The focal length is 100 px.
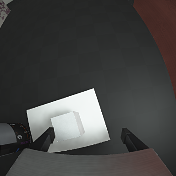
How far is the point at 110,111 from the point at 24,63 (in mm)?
288

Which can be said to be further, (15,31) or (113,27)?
(15,31)

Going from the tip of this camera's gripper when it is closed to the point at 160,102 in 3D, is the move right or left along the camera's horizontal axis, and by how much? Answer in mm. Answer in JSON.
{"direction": "right", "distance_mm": 170}

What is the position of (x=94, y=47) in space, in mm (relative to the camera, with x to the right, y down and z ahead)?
(18, -108, 266)

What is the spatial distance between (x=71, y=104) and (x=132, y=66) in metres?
0.17

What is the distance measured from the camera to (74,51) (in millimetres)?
270

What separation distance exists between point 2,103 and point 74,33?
324 mm

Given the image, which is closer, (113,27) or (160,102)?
(160,102)

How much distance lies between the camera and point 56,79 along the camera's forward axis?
25.5 cm

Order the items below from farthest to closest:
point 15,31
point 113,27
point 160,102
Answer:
point 15,31 → point 113,27 → point 160,102

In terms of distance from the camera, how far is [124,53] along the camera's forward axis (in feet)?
0.82

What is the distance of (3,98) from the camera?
26.5 centimetres

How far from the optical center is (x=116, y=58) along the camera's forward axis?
0.816 ft

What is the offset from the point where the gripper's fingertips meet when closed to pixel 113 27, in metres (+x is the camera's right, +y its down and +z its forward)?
(0.078, -0.259, 0.126)

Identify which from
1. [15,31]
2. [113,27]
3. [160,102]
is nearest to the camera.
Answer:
[160,102]

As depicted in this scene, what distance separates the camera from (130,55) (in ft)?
0.81

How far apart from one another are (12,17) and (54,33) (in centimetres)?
44.4

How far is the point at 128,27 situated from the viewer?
0.898ft

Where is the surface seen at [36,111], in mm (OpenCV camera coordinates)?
(-116, 53, 212)

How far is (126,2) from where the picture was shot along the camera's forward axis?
316 millimetres

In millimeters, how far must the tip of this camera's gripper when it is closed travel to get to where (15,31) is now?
524

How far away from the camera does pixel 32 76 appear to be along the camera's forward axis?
10.54 inches

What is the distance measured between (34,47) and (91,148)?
1.096 feet

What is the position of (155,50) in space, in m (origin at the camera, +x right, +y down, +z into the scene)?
(0.192, -0.106, 0.242)

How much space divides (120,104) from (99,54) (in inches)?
5.27
